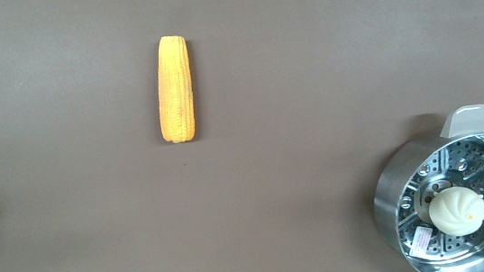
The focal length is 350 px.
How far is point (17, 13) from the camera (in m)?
0.522
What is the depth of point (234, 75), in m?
0.545
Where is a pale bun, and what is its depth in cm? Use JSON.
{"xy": [454, 210], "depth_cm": 54.8}
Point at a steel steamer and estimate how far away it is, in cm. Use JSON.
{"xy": [394, 204], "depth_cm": 51.7}
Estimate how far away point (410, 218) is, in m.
0.596
